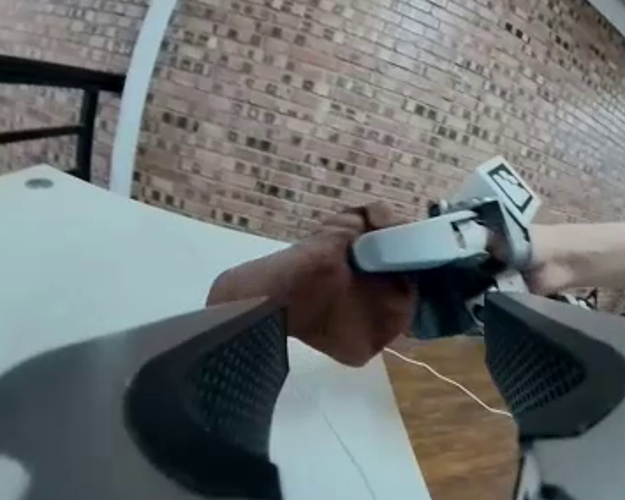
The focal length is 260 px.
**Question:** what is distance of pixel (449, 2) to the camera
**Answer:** Approximately 29.6 inches.

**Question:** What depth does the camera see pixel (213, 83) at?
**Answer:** Approximately 39.7 inches.

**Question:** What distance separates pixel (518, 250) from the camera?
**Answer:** Approximately 6.4 inches.

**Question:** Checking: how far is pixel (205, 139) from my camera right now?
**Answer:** Approximately 44.2 inches.

